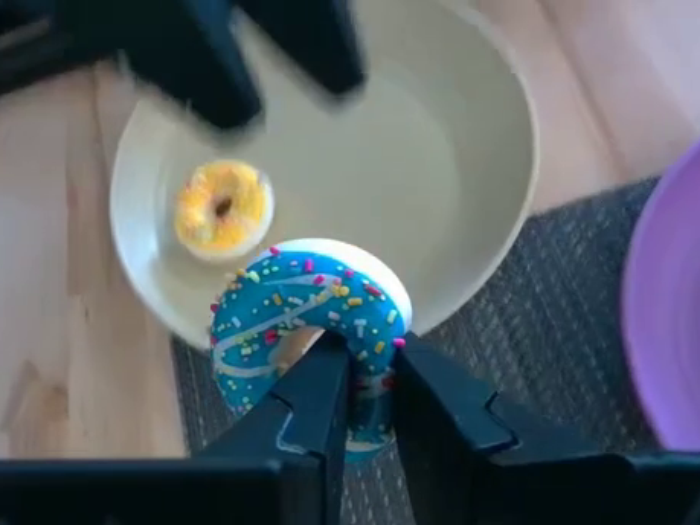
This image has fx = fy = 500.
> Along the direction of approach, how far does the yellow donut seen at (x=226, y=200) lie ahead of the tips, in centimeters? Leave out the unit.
13.2
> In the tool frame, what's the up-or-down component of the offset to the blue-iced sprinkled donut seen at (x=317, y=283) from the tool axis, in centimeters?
up: 2.1
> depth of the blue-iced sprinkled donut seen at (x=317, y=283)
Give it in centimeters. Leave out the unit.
9.6
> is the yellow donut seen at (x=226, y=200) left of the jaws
Yes.
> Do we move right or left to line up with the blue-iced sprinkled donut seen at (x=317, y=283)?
left
